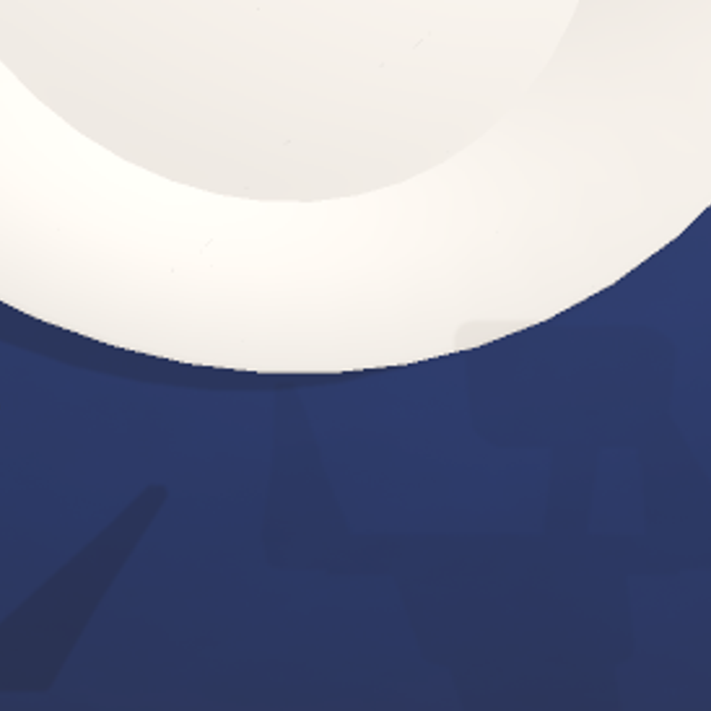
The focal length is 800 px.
In this image, the depth of pixel 574,265 is roughly 206 mm.
Taking depth into account, pixel 120,16 and pixel 574,265 are 125 mm apart.
The picture puts pixel 694,258 at a depth of 222 mm.
Looking through the camera, pixel 120,16 is about 175 mm away.
